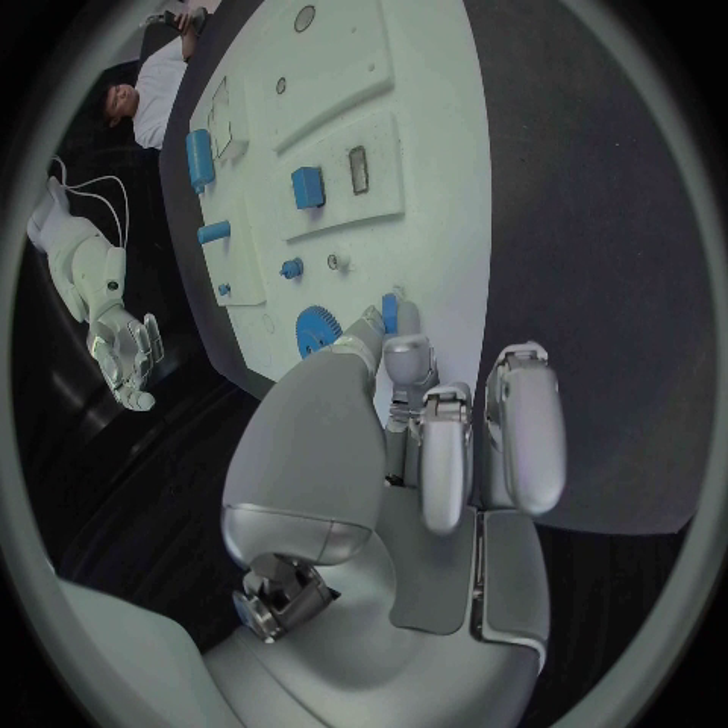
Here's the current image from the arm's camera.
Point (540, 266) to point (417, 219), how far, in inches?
3.0
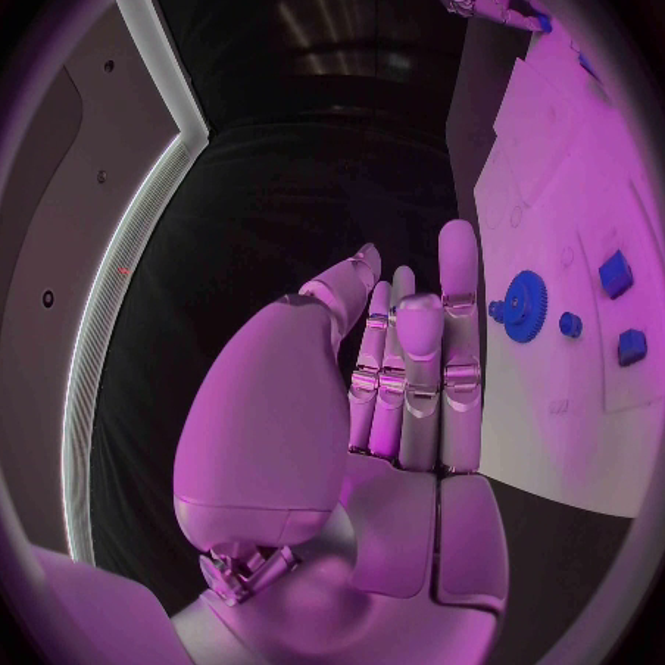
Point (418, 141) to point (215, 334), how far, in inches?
50.4
